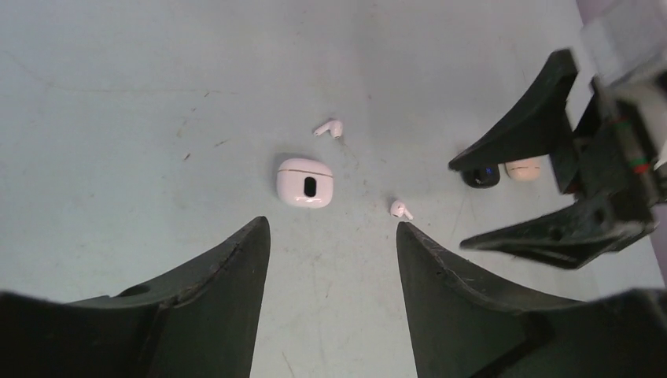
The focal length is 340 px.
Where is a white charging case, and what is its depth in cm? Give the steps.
Location: (304, 183)
Edge pixels: (277, 180), (333, 186)
Size in pixels = sqrt((333 - 277)^2 + (186 - 180)^2) = 56 px
True size ≈ 5.2 cm
Distance = focal length * true size / size in pixels = 340 * 5.2 / 56 = 31.6 cm
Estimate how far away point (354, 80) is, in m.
0.387
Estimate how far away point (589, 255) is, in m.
0.205
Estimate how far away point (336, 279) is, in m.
0.321
